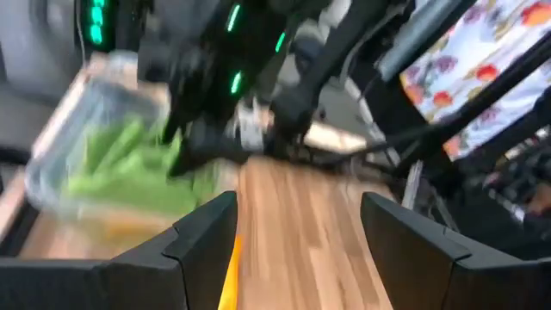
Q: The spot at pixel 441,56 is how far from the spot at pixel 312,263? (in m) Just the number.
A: 2.93
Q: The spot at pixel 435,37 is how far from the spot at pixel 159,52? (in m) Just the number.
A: 3.41
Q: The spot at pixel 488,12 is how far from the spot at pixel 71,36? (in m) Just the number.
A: 3.30
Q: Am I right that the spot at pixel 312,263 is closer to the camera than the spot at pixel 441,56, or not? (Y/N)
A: Y.
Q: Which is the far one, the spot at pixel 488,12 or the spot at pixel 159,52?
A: spot at pixel 488,12
